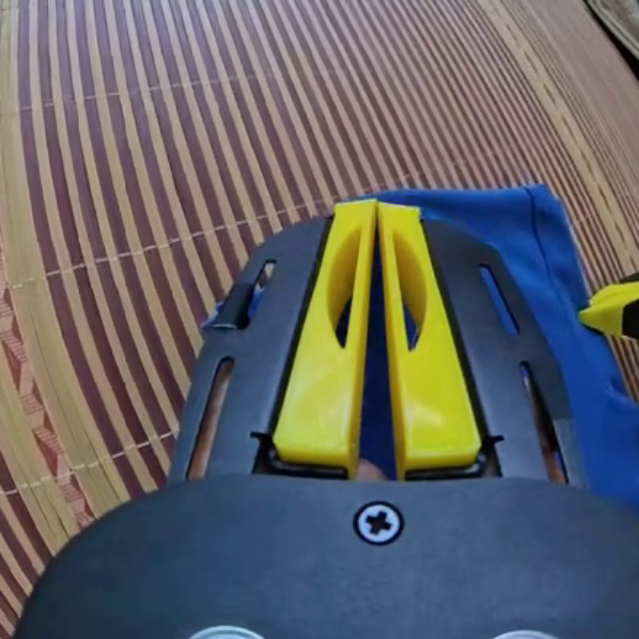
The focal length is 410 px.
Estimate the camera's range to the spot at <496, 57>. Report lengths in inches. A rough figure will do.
16 inches.
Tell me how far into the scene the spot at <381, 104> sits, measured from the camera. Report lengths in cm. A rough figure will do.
31 centimeters.
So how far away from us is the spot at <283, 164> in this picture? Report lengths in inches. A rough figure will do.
10 inches.
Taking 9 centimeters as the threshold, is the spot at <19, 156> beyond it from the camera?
Yes.
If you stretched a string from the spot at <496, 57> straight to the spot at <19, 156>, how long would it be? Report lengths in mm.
499 millimeters.
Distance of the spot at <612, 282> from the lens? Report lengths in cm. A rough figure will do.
40 centimeters.
